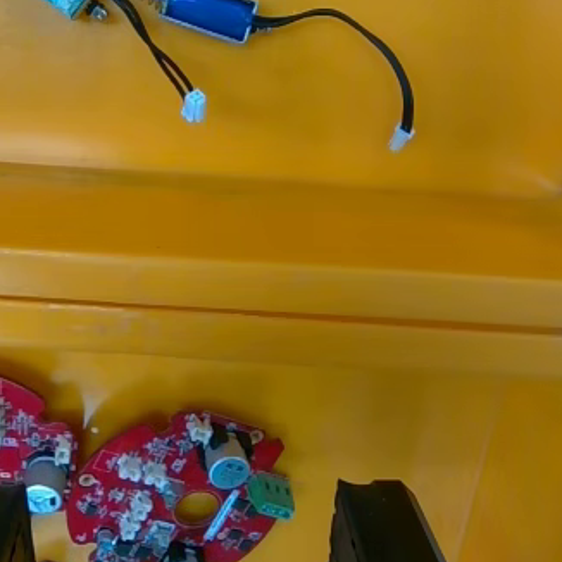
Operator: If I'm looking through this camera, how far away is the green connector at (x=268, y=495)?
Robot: That's 0.272 m.
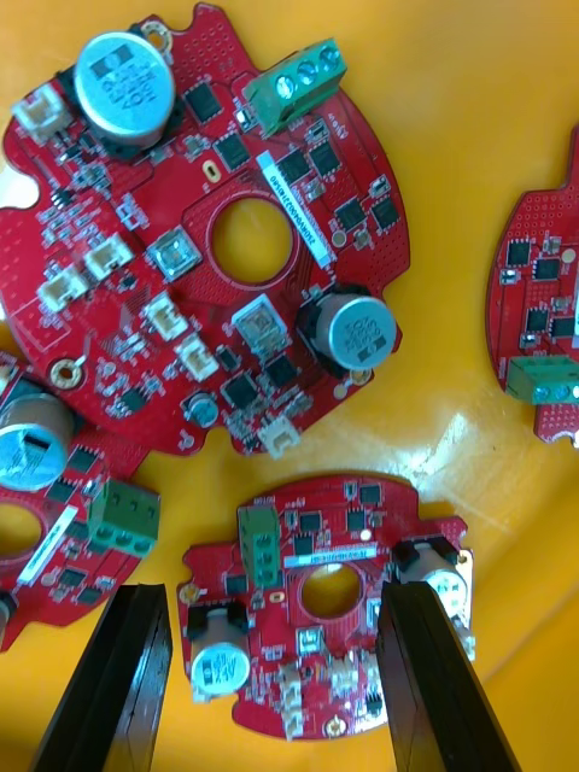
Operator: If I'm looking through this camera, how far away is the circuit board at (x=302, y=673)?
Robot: That's 0.147 m.
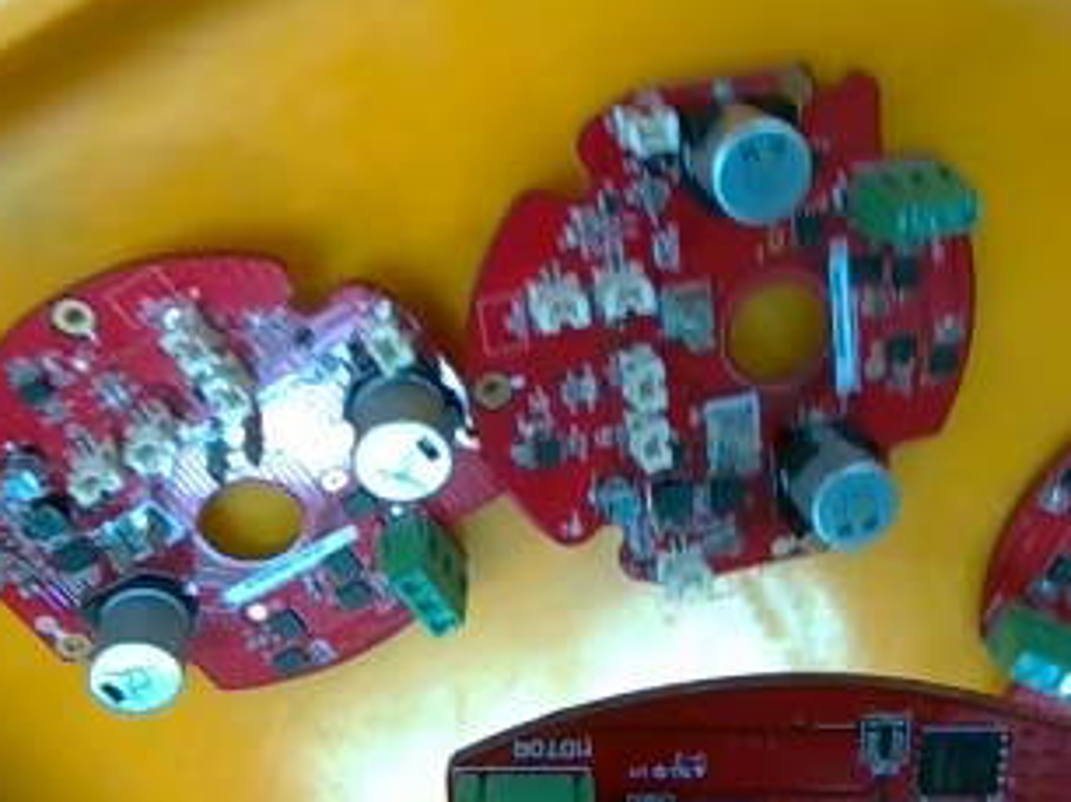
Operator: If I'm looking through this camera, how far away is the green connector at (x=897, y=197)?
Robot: That's 0.220 m.
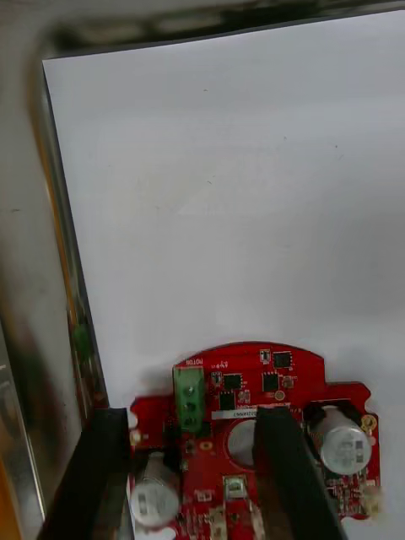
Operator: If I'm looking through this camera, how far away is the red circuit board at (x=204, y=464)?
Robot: That's 0.121 m.
